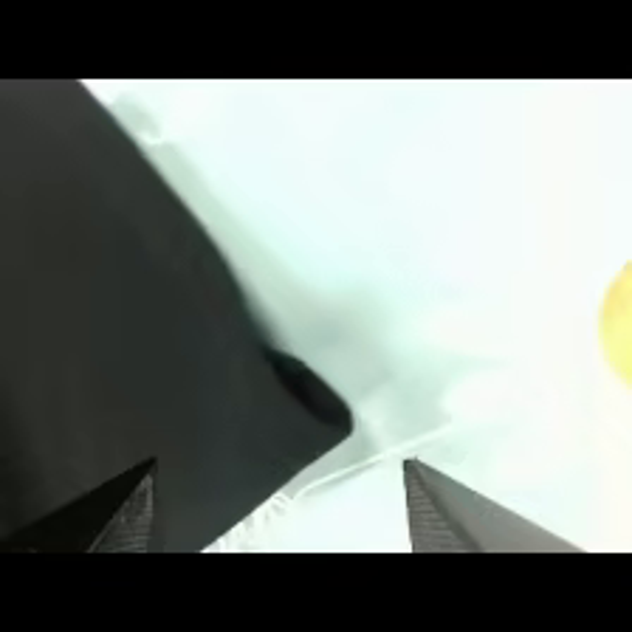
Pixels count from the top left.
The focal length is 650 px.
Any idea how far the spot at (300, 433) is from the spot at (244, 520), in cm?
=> The distance is about 5.8 centimetres.
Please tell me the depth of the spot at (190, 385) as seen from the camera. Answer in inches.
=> 9.4 inches.
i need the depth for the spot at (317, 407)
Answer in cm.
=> Close to 21.8 centimetres.
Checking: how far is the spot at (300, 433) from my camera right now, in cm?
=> Around 22.0 centimetres.
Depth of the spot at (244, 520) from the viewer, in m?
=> Roughly 0.258 metres.
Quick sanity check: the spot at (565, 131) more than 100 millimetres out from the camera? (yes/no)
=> yes
